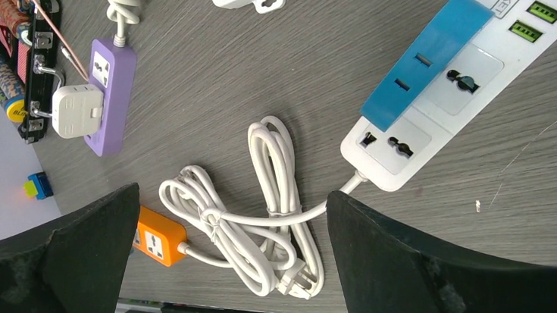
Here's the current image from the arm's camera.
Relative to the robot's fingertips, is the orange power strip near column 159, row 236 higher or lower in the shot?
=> Lower
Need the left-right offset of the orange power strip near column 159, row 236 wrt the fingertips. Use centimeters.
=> 9.8 cm to the left
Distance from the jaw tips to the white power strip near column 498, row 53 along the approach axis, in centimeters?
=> 6.4 cm
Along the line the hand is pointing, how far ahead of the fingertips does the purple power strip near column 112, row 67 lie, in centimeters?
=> 24.3 cm
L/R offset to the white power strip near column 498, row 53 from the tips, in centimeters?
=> 13.4 cm to the right
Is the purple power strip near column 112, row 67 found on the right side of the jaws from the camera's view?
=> No
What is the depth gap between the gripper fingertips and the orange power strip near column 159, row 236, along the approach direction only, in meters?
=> 0.108 m
